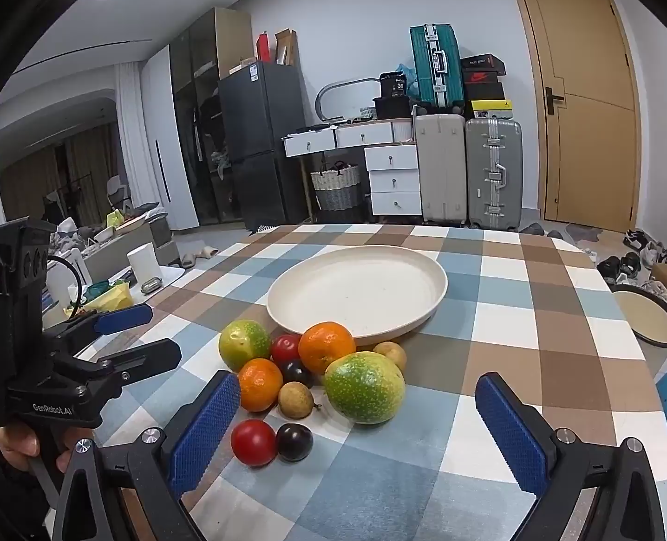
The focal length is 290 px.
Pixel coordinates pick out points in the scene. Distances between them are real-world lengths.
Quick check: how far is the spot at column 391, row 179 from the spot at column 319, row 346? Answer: 1941 millimetres.
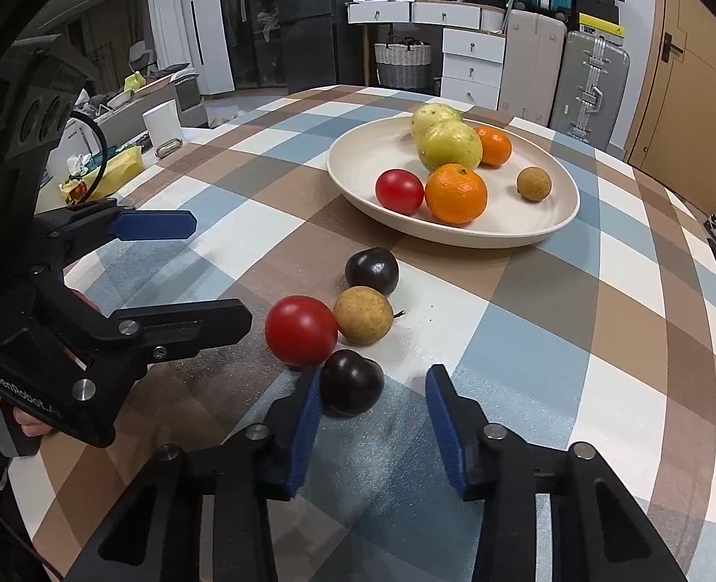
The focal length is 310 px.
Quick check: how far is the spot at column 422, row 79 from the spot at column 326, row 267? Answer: 2121 millimetres.
